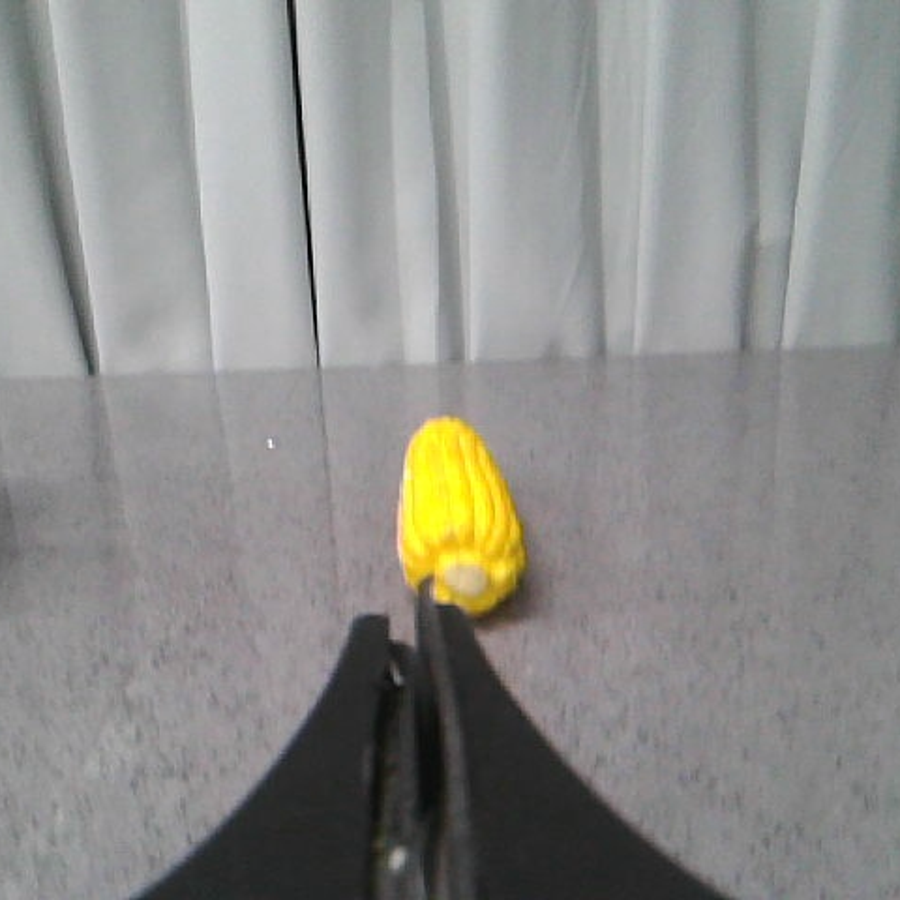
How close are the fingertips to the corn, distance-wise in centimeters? 24.3cm
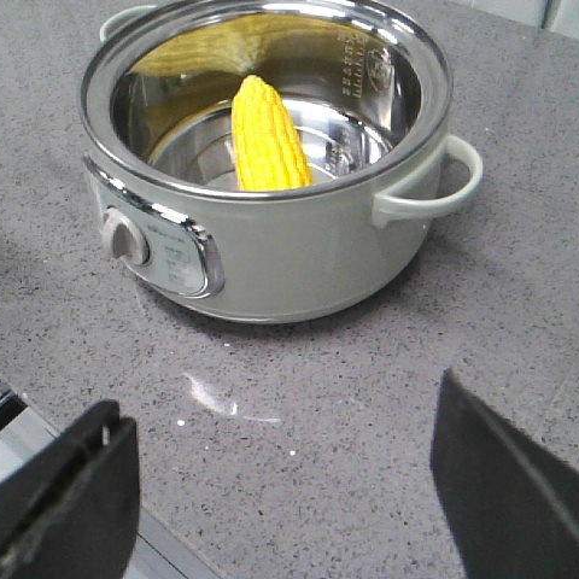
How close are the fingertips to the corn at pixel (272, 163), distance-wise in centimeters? 29.7cm
